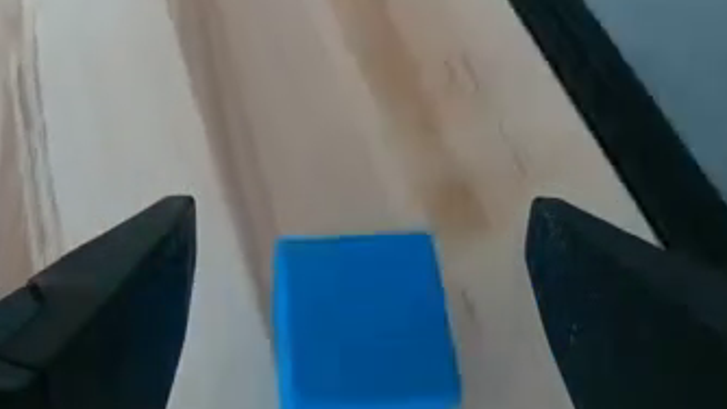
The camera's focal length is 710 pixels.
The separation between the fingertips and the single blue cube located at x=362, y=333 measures 0.8 inches.
